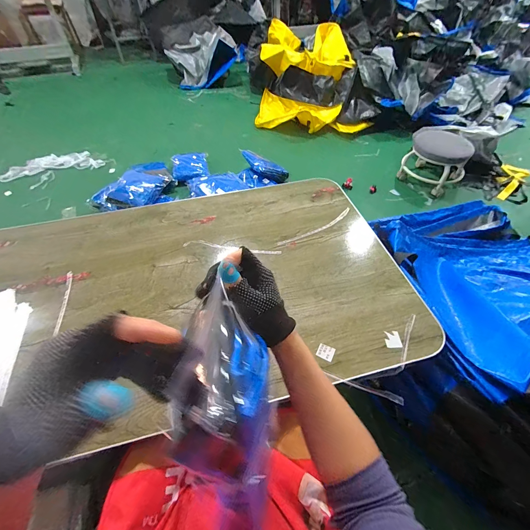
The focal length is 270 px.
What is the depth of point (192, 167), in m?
1.593
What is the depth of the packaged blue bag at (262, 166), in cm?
151.6
